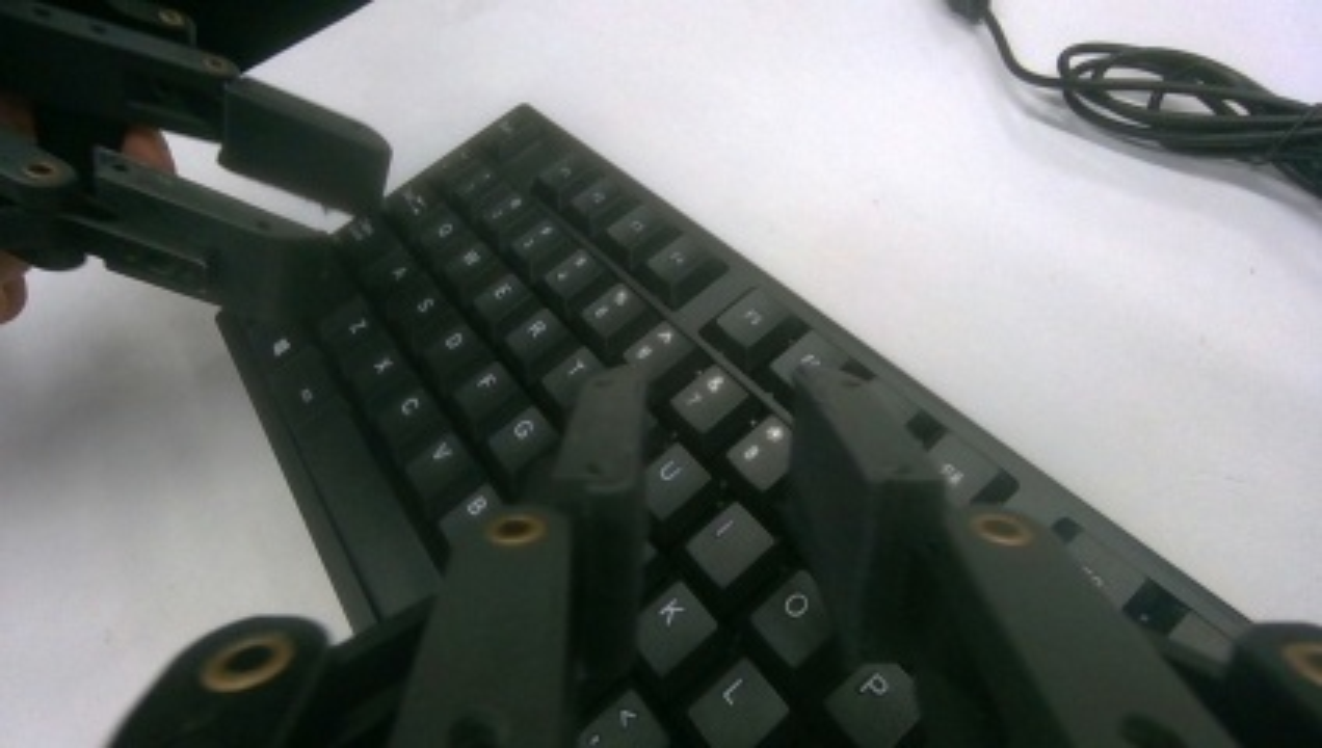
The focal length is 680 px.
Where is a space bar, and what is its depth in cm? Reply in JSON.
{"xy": [381, 546], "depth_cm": 15.3}
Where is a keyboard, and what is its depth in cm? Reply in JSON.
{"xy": [534, 272], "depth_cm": 19.0}
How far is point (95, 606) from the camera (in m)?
0.181
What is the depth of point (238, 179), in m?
0.284
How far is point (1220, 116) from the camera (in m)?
0.180
